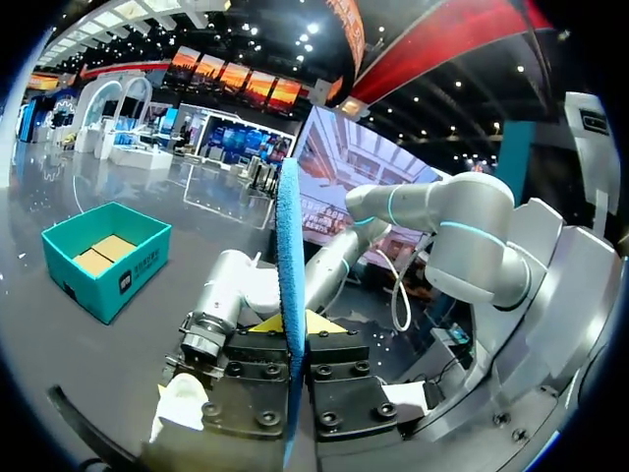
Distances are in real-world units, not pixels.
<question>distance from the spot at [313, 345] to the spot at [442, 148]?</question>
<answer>approximately 28.0 ft</answer>
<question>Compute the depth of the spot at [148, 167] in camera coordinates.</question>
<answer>approximately 12.2 ft</answer>
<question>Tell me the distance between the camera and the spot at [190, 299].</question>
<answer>approximately 1.7 ft</answer>
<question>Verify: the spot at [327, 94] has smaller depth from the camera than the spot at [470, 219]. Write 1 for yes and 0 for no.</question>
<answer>0</answer>
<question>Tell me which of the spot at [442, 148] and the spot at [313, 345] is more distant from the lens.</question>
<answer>the spot at [442, 148]</answer>
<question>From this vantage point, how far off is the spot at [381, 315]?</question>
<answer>approximately 7.6 ft</answer>
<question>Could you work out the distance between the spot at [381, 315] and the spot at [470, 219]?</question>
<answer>approximately 8.0 ft</answer>
